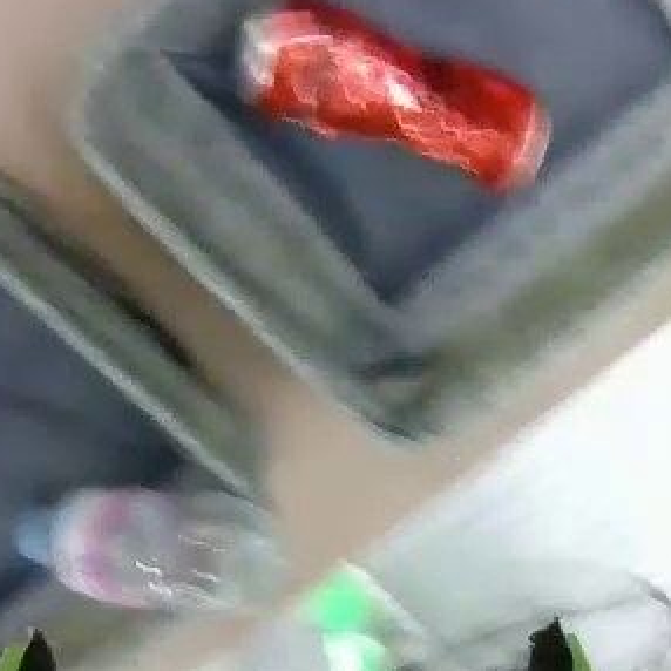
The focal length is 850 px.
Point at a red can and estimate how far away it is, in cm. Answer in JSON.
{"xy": [320, 69], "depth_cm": 31.3}
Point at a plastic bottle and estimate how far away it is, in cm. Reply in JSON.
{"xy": [148, 550], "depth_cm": 37.1}
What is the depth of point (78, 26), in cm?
34.2
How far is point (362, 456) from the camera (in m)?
0.471
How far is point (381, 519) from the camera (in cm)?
49.5
